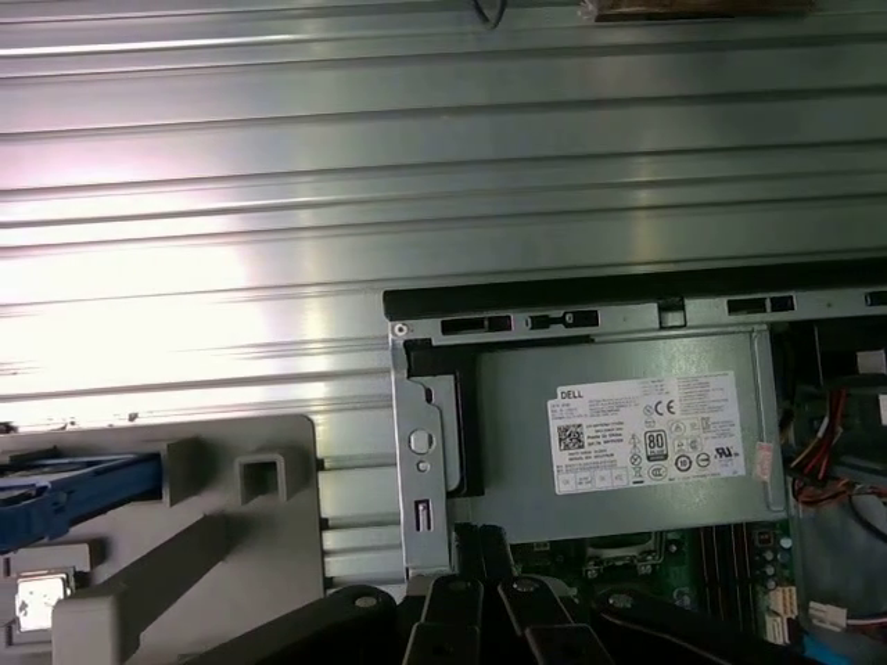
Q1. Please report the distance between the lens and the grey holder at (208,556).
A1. 13.2 inches

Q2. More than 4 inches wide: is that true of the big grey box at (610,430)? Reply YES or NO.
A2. NO

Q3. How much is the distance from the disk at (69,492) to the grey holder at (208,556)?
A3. 4.4 inches

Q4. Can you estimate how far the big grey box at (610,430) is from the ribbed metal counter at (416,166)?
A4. 9.5 inches

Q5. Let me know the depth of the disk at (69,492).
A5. 9.7 inches

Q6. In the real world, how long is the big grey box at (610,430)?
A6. 4.7 inches

